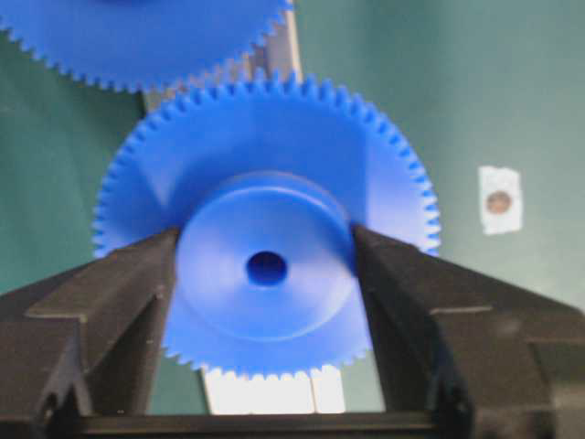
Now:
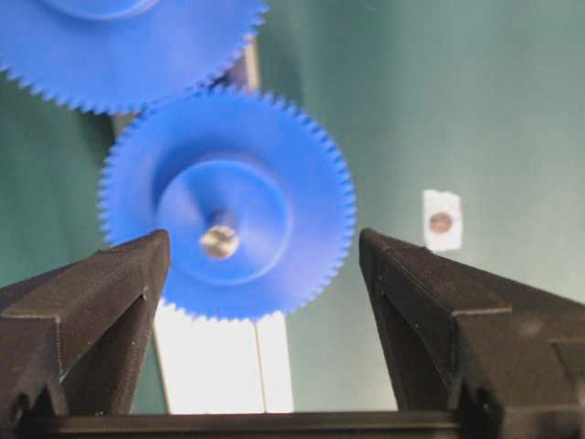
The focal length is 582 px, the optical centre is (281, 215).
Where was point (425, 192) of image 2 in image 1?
[481, 169]
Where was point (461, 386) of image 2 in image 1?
on the gripper
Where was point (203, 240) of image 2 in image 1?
moved
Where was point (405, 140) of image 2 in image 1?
[458, 111]
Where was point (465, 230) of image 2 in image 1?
[525, 210]
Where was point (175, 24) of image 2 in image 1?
out of view
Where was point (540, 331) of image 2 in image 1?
on the gripper
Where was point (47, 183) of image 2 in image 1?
[66, 172]
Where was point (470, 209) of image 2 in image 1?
[530, 187]
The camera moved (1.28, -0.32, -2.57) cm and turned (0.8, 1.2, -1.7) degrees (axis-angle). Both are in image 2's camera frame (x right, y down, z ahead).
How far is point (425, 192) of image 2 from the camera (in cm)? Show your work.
Match in image 1: (481, 169)
Lens distortion: small
Without the rotation = (481, 169) rotated by (-0.8, -1.2, 1.7) degrees = (468, 183)
Parallax in x = 468 − 425 = 43 px
Pixels from centre = 468 − 281 = 187 px
Depth = (focal length × move right − pixels from centre × move ahead) / parallax = (582 × 1.28 − 187 × (-2.57)) / 43 = (744.96 − (-480.59)) / 43 = 1225.55 / 43 = 28.5 cm
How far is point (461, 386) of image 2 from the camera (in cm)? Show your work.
Match in image 1: it moves with the camera, so can't triangulate
Depth ≈ 9.8 cm
